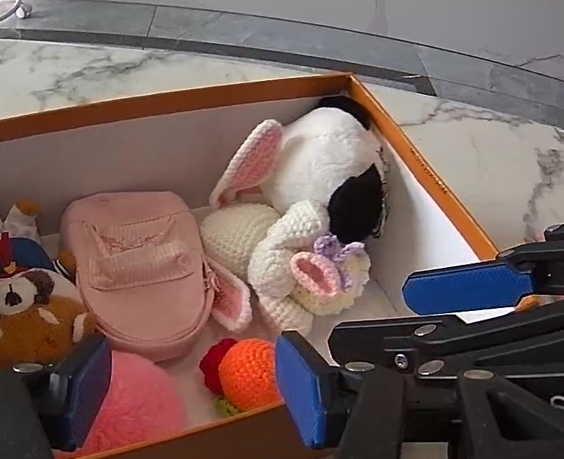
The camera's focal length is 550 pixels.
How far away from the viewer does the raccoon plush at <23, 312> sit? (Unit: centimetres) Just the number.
26.3
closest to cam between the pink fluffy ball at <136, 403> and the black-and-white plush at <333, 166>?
pink fluffy ball
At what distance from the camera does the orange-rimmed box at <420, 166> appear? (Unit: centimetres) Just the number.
33.0
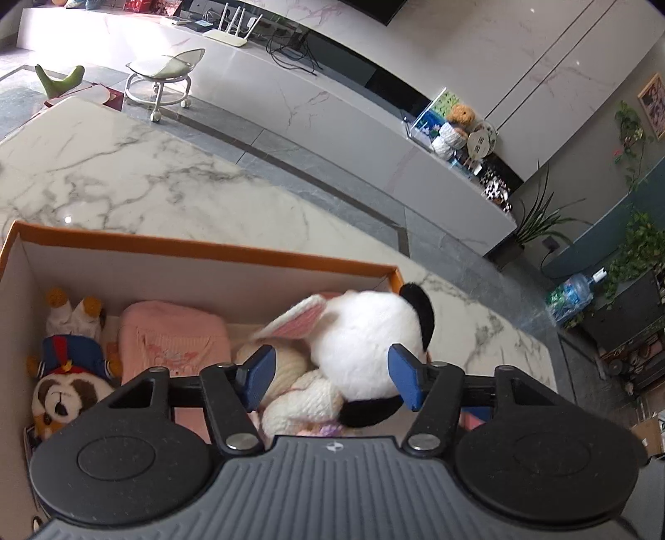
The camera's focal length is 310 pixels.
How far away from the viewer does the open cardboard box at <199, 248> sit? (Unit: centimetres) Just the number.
17.6
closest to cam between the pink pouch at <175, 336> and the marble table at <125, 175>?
pink pouch
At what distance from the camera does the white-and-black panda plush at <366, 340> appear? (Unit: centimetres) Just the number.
19.9
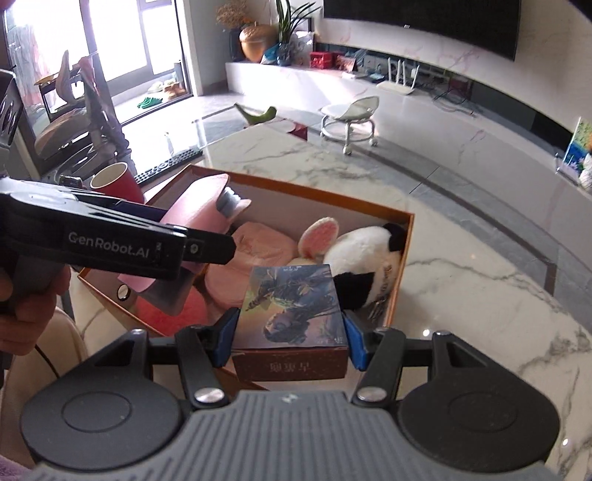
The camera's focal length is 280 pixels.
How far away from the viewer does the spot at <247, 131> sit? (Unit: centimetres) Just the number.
67.5
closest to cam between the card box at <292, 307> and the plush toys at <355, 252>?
card box
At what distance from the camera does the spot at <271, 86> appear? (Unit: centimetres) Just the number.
186.7
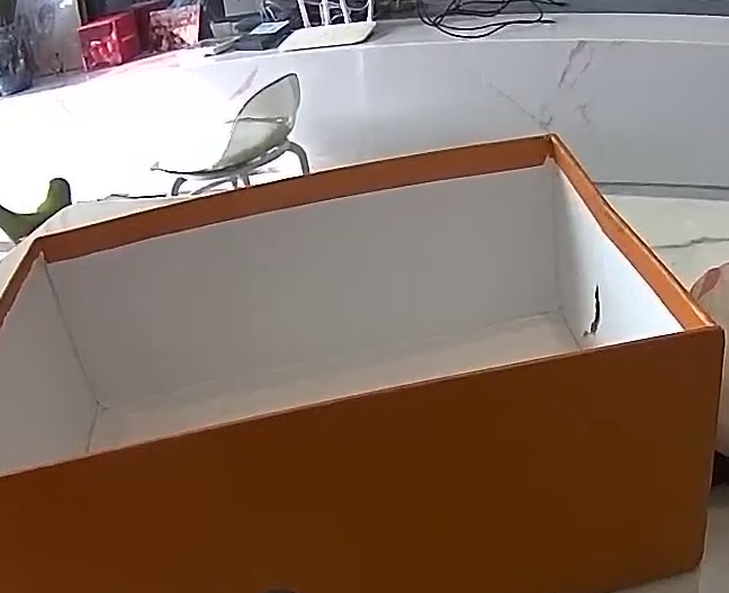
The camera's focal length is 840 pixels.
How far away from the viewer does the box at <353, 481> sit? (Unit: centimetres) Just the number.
27.1
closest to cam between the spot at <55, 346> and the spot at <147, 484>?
spot at <147, 484>
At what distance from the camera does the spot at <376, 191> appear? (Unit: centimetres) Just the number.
44.5
